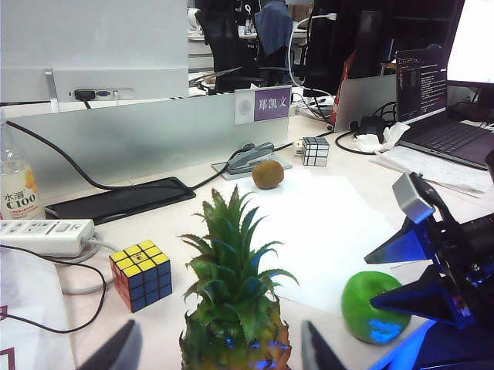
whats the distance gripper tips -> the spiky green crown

About 189 mm.

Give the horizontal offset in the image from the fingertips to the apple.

Right 143 mm.

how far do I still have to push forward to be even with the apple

About 207 mm.

